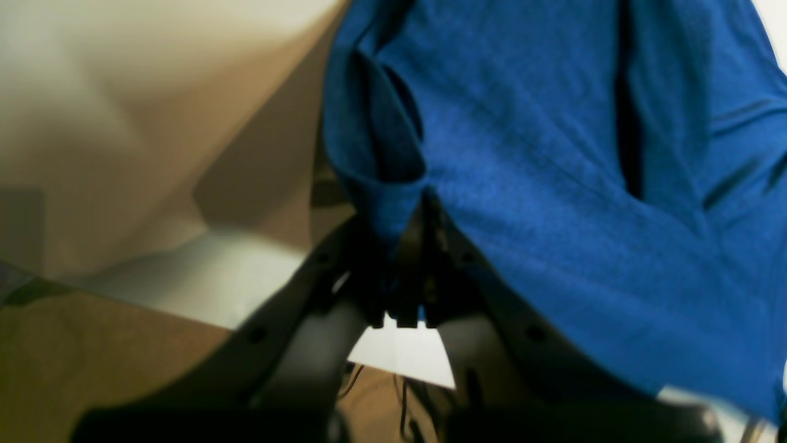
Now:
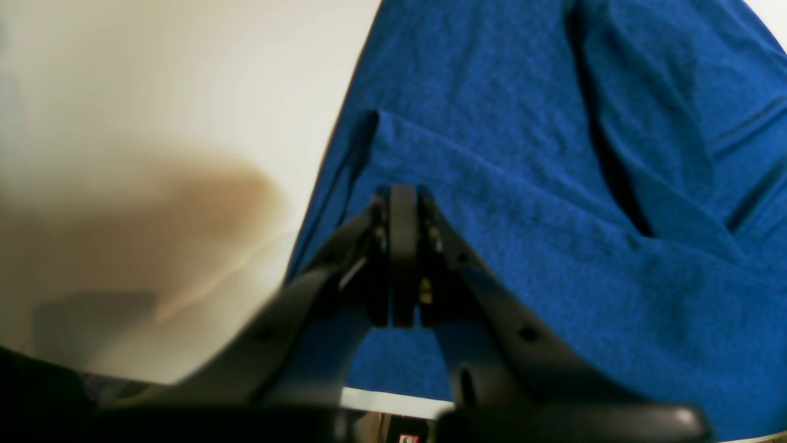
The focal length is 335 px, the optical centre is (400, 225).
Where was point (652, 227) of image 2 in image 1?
[645, 191]
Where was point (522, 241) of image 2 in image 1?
[533, 180]
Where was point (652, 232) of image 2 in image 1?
[642, 196]
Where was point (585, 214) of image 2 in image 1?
[593, 166]
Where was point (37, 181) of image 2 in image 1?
out of view
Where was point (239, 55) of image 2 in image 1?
out of view
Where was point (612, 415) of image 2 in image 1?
on the gripper
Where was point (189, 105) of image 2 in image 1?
out of view
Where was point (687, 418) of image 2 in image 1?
on the gripper
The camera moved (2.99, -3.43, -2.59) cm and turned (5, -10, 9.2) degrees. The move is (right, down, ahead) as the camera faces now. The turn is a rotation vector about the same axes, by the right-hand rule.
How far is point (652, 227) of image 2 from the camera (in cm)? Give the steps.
In image 1: (645, 191)
Lens distortion: small
Corrected for the turn = (645, 191) rotated by (-5, 10, -9.2) degrees = (737, 168)
Parallax in x = 737 − 652 = 85 px
Pixels from centre = 737 − 400 = 337 px
Depth = (focal length × move right − pixels from centre × move ahead) ÷ parallax = (335 × 2.99 − 337 × (-2.59)) ÷ 85 = (1001.65 − (-872.83)) ÷ 85 = 1874.48 ÷ 85 = 22.1 cm
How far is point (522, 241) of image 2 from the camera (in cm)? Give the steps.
In image 1: (533, 180)
Lens distortion: small
Corrected for the turn = (533, 180) rotated by (-5, 10, -9.2) degrees = (597, 180)
Parallax in x = 597 − 522 = 75 px
Pixels from centre = 597 − 400 = 197 px
Depth = (focal length × move right − pixels from centre × move ahead) ÷ parallax = (335 × 2.99 − 197 × (-2.59)) ÷ 75 = (1001.65 − (-510.23)) ÷ 75 = 1511.88 ÷ 75 = 20.2 cm
